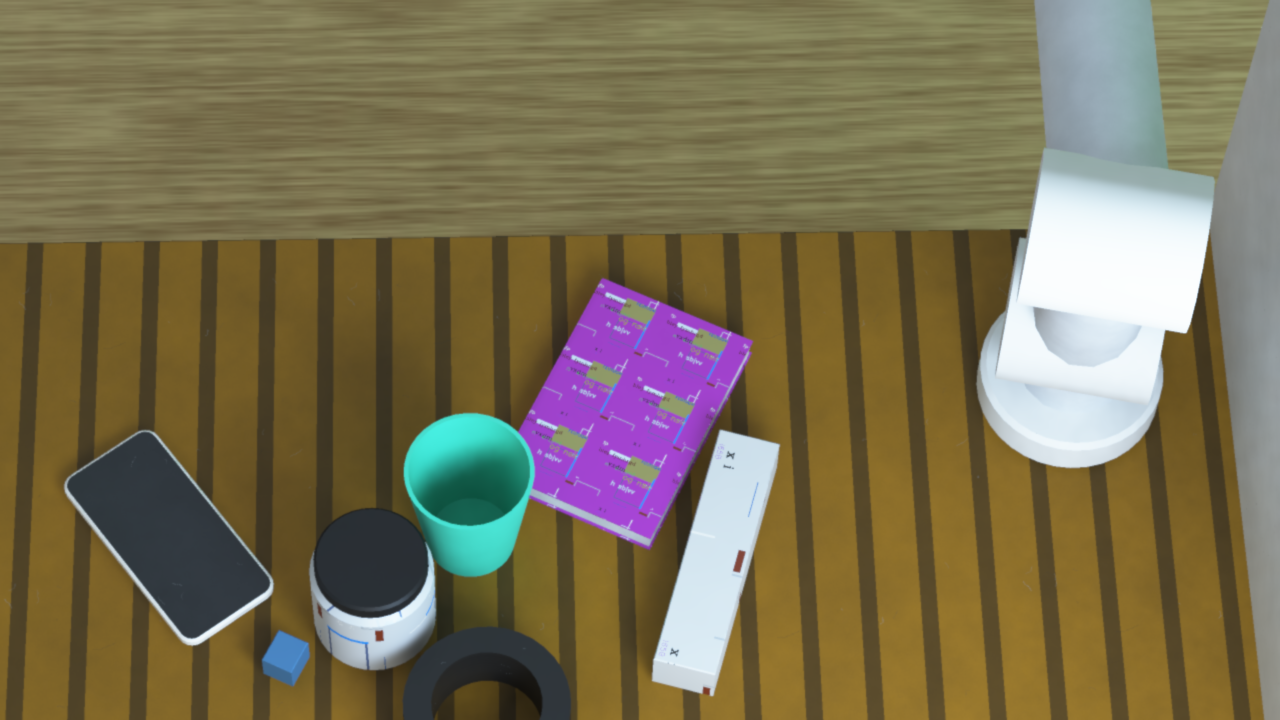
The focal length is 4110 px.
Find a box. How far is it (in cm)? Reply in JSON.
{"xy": [715, 563], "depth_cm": 286.3}
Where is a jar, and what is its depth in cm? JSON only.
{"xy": [373, 589], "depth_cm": 278.1}
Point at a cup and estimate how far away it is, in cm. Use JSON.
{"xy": [469, 490], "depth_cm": 291.2}
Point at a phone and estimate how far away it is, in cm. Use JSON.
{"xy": [169, 537], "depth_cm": 289.4}
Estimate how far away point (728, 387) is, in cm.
295.1
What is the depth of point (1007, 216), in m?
3.870
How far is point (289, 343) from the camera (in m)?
2.980
